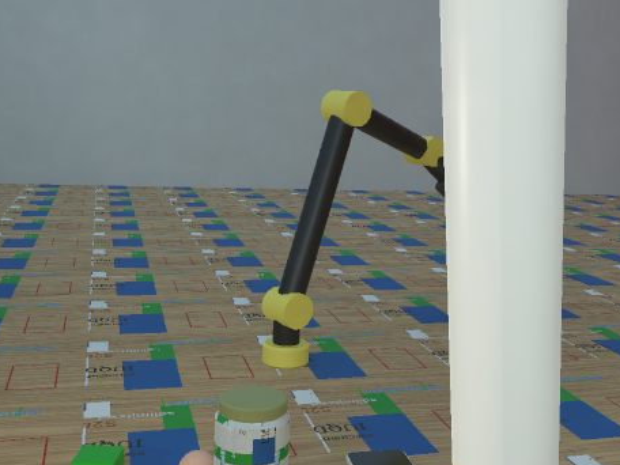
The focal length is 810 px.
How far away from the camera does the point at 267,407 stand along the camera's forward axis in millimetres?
835

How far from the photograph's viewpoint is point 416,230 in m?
2.875

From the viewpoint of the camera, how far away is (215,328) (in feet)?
5.094

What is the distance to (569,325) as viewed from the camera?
1.662m

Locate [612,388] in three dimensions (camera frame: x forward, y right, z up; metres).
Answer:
(1.289, 0.486, -0.251)

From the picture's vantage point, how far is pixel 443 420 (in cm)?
113.4

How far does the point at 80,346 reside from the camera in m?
1.418

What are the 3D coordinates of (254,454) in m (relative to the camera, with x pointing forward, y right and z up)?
(0.832, -0.055, -0.224)

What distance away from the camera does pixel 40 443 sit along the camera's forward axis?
1025 millimetres

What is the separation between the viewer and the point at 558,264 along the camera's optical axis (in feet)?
0.994

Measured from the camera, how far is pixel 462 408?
0.327 meters
